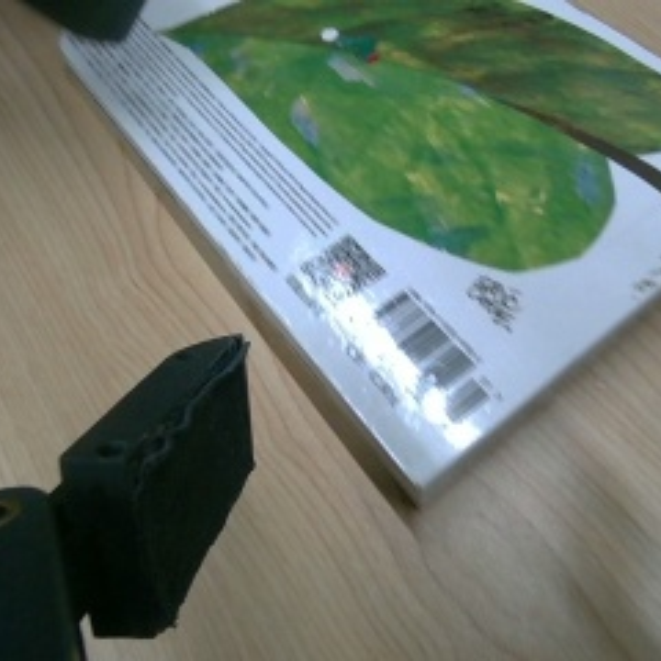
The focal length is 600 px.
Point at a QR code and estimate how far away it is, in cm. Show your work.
Position in the image: (342, 268)
Edge pixels: (314, 289), (367, 254)
Span in pixels = √((367 − 314)² + (289 − 254)²) = 64 px
Actual span ≈ 1.5 cm
Depth = focal length × actual span / span in pixels = 600 × 1.5 / 64 = 14.1 cm
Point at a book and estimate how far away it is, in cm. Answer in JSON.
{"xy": [455, 174], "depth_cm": 15.0}
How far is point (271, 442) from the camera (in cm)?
13.3
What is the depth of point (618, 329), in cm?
13.6
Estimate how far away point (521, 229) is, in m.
0.142
